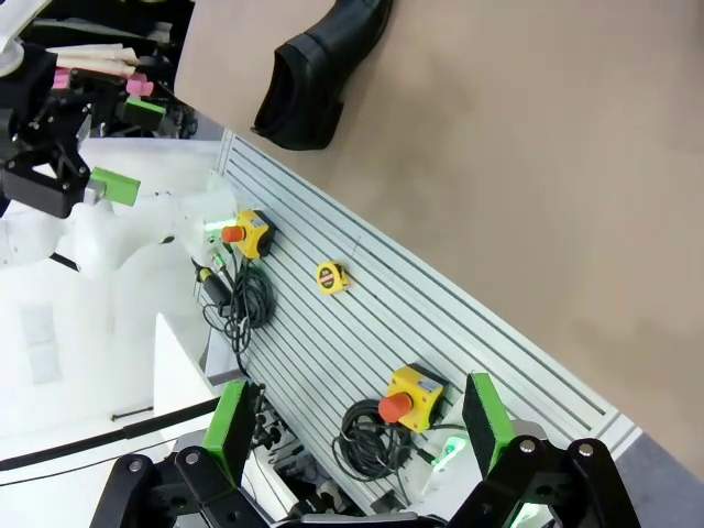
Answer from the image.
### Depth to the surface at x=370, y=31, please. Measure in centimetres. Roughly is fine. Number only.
40

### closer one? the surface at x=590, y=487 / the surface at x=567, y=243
surface at x=590, y=487

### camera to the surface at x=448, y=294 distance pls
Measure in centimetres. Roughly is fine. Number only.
57

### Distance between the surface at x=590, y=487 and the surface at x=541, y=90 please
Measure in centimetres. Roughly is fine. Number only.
35

